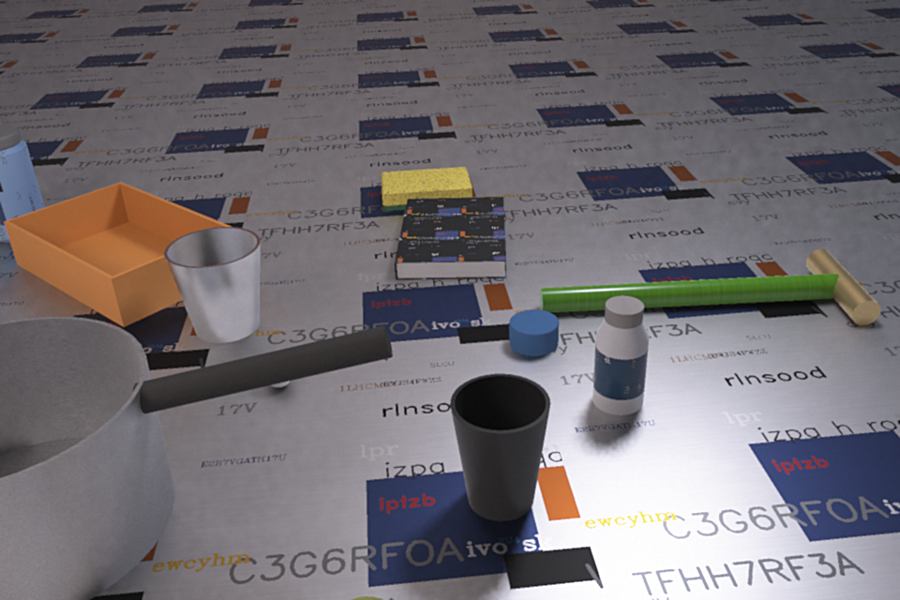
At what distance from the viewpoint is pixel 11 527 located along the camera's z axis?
1.663 ft

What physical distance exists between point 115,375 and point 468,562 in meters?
0.307

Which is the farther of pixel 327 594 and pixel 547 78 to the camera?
pixel 547 78

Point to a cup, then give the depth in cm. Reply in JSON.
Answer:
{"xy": [501, 454], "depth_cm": 56.8}

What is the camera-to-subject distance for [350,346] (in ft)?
1.834

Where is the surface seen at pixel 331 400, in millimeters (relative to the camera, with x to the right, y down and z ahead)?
(-102, 87, 742)

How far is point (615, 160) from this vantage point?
48.07 inches

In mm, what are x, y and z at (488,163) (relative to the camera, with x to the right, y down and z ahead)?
(56, -195, 1230)

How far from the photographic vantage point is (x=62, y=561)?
53.6cm

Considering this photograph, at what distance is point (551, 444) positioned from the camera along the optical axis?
0.679 meters

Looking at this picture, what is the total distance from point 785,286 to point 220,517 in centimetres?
56.9

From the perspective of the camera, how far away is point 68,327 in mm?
654

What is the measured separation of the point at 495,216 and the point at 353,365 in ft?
1.600

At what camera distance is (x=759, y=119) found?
1356 millimetres

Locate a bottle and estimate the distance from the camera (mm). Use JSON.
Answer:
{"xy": [621, 357], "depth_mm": 682}

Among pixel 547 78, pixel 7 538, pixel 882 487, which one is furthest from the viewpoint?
pixel 547 78

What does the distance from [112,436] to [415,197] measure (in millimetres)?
615

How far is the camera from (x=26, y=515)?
508mm

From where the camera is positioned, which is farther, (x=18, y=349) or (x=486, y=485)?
(x=18, y=349)
